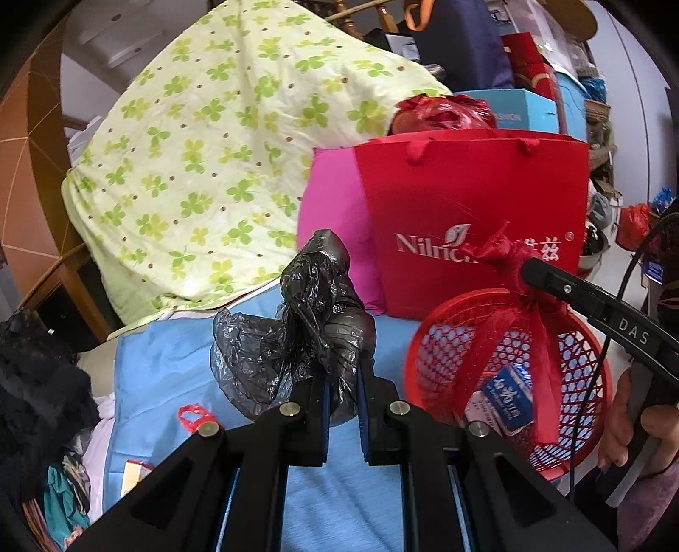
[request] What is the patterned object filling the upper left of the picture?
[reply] A pale cloth with green clover prints
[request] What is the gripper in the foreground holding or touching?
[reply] It is holding a crumpled black plastic bag between its jaws.
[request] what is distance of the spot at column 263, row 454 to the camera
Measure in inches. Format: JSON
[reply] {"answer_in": 2.2}
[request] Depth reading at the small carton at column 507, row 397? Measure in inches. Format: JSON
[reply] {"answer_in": 10.3}
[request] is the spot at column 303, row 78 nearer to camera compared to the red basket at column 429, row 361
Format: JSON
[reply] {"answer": false}
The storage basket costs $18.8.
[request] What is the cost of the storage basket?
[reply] $18.8
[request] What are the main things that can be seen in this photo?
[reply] A clover-print cloth, a pink cushion, a red gift bag, a plastic basket, a black plastic bag, a blue sheet, boxes, clothes and gripper tools are in view.
